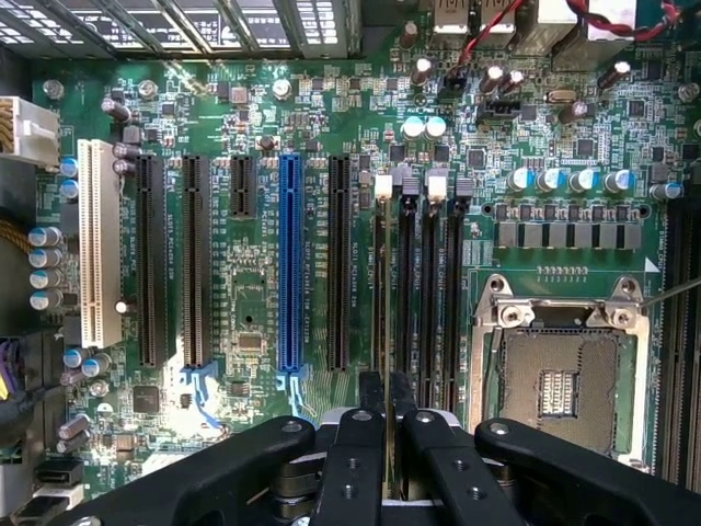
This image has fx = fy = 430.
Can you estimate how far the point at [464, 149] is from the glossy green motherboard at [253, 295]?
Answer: 4.4 inches
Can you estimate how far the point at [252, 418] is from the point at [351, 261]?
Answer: 3.3 inches
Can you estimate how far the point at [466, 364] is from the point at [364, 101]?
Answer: 4.8 inches
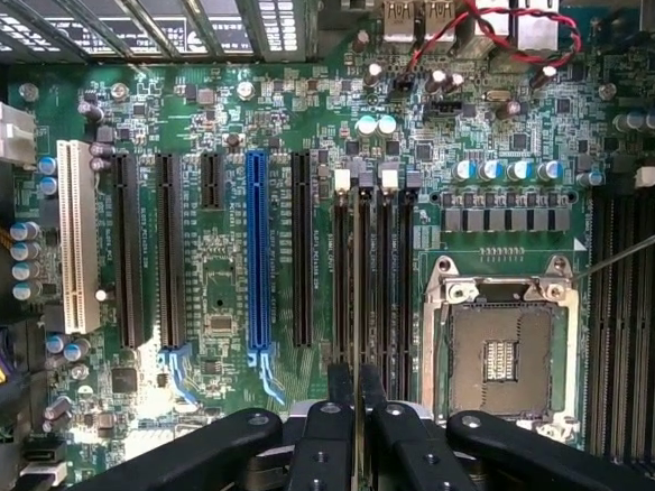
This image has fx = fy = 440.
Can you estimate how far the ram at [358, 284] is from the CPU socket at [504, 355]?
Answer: 3.2 inches
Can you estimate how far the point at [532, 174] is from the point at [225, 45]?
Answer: 6.1 inches
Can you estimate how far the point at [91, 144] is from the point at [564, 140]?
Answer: 8.7 inches
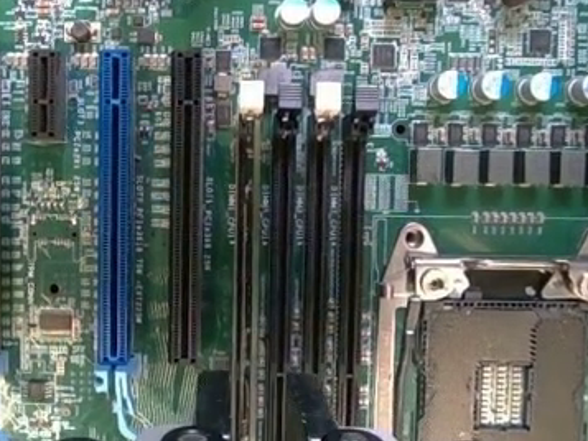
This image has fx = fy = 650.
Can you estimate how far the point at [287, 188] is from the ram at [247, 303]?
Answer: 1.4 inches
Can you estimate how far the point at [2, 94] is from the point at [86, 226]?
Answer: 1.9 inches
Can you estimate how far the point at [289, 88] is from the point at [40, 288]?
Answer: 3.8 inches
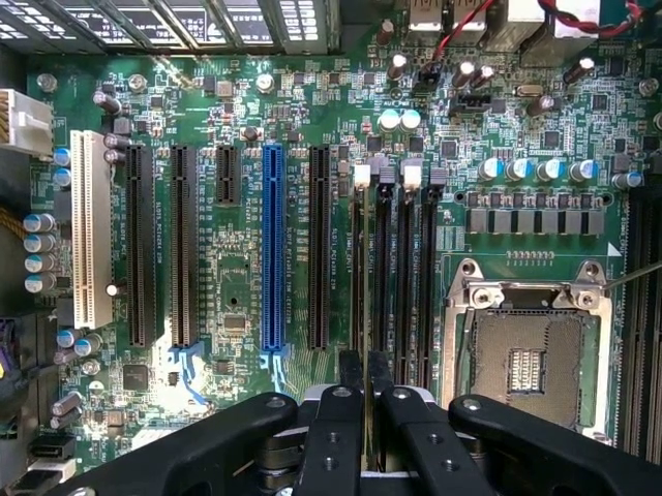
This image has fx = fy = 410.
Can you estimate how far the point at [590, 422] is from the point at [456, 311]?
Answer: 3.3 inches
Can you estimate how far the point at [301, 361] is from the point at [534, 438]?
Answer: 4.8 inches
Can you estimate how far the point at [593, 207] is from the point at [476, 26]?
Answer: 3.8 inches
